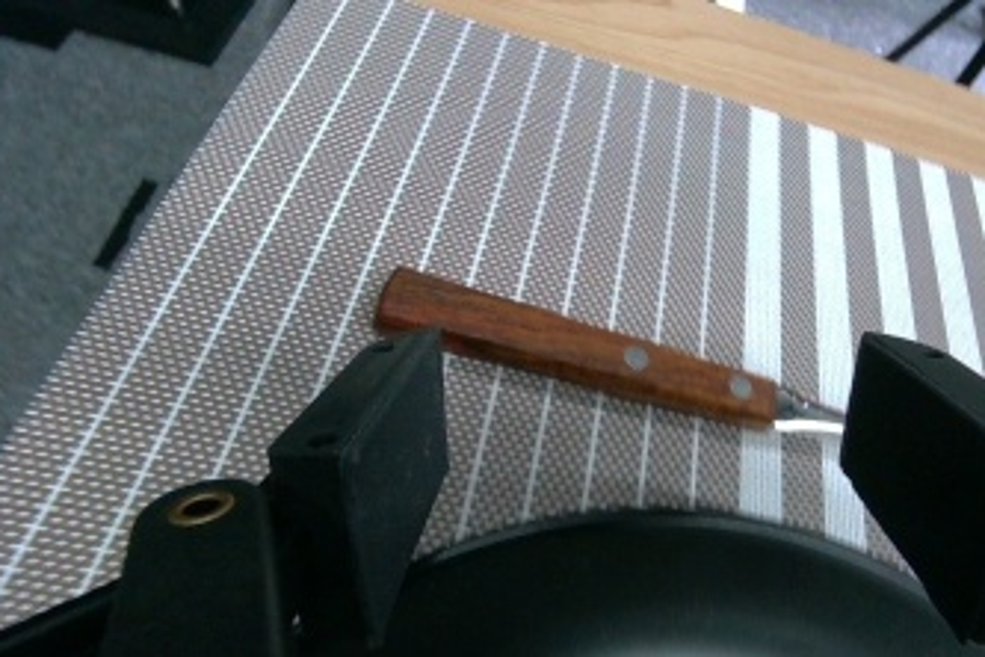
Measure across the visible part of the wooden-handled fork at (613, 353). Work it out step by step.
Real size ≈ 1.4 cm
Edge pixels: (603, 390), (619, 333)
Apparent size = √((619 − 603)² + (390 − 333)²) = 59 px
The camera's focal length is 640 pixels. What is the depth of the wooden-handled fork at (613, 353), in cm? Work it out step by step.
Distance from the camera = focal length × real size ÷ apparent size = 640 × 1.4 ÷ 59 = 15.2 cm
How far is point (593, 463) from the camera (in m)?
0.151
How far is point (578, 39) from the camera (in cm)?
22.6
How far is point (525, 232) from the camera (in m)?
0.179
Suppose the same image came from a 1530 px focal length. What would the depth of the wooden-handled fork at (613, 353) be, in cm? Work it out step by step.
Distance from the camera = focal length × real size ÷ apparent size = 1530 × 1.4 ÷ 59 = 36.3 cm
